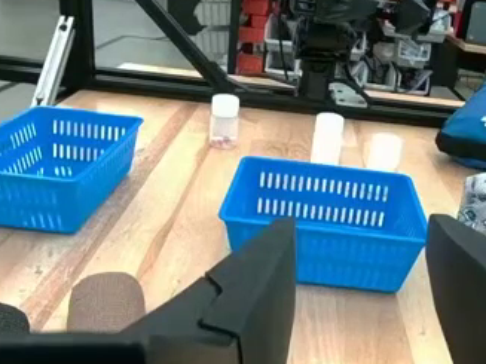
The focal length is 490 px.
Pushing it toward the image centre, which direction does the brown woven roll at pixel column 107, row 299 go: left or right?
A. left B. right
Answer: B
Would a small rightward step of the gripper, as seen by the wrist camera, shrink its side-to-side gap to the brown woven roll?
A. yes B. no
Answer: B
